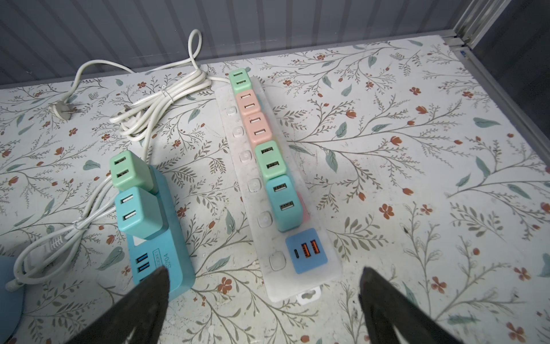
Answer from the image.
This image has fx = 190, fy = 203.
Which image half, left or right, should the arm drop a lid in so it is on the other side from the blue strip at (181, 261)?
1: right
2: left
1
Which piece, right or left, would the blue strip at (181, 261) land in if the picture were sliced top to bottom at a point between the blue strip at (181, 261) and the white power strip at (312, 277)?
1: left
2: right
1
